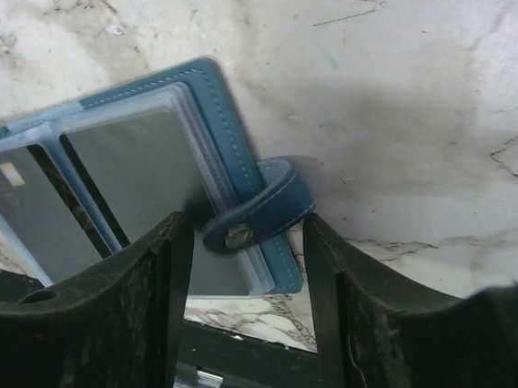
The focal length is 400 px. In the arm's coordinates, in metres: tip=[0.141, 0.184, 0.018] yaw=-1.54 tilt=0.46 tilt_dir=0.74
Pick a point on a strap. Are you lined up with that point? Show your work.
Strap: pixel (268, 215)
Where the gripper would land: (246, 221)
Error right in the picture ≈ 0.010 m
Error up in the picture ≈ 0.011 m
Picture right, in the arm's axes = (cos(yaw), sin(yaw)) = (cos(-1.54), sin(-1.54)) = (0.031, -1.000)
Picture up, in the arm's axes = (-sin(yaw), cos(yaw)) = (1.000, 0.031)
Move = error right × picture right + error up × picture up = 0.010 × (0.031, -1.000) + 0.011 × (1.000, 0.031) = (0.011, -0.010) m
Target = tip + move = (0.141, 0.184) + (0.011, -0.010) = (0.152, 0.174) m
Length of the move = √(0.011² + (-0.010)²) = 0.015 m
Lined up (within 0.02 m)? 0.015 < 0.02, so yes
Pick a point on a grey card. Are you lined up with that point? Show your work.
Grey card: pixel (131, 156)
Where the gripper would land: (246, 221)
Error right in the picture ≈ -0.045 m
Error up in the picture ≈ 0.021 m
Picture right, in the arm's axes = (cos(yaw), sin(yaw)) = (cos(-1.54), sin(-1.54)) = (0.031, -1.000)
Picture up, in the arm's axes = (-sin(yaw), cos(yaw)) = (1.000, 0.031)
Move = error right × picture right + error up × picture up = -0.045 × (0.031, -1.000) + 0.021 × (1.000, 0.031) = (0.020, 0.046) m
Target = tip + move = (0.141, 0.184) + (0.020, 0.046) = (0.161, 0.230) m
Length of the move = √(0.020² + 0.046²) = 0.050 m
Lined up (within 0.02 m)? 0.050 ≥ 0.02, so no
